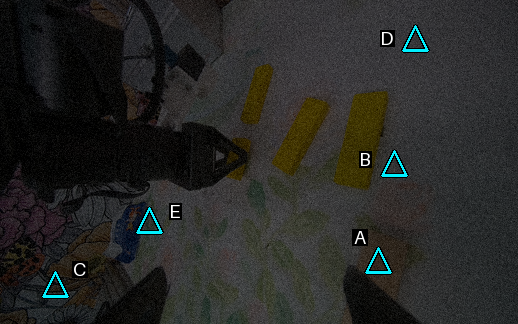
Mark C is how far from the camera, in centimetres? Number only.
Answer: 51.1
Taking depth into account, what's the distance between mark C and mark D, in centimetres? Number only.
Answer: 90.4
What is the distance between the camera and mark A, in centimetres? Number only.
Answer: 14.8
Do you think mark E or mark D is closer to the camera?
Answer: mark D
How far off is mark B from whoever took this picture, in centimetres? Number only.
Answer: 16.9
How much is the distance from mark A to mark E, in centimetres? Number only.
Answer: 48.4
